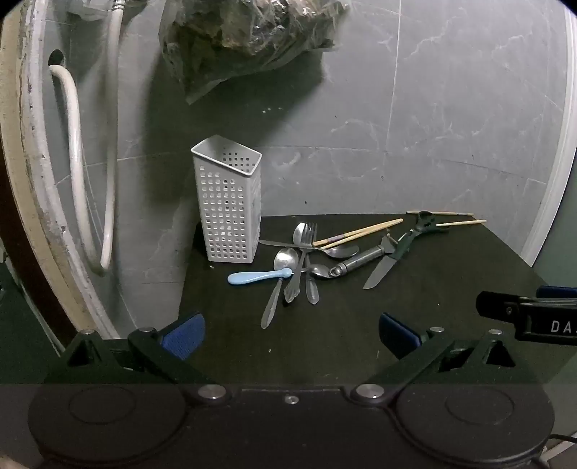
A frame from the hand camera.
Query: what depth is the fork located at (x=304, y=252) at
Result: 411 millimeters
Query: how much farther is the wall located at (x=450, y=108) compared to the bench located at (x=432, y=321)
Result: 137 millimeters
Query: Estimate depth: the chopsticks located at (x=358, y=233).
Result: 474 millimeters
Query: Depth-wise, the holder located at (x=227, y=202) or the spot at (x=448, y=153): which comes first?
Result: the holder located at (x=227, y=202)
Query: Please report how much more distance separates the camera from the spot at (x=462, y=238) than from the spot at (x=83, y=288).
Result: 87 millimeters
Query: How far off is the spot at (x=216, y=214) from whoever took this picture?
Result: 346 millimeters
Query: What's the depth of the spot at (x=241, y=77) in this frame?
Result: 371 millimeters
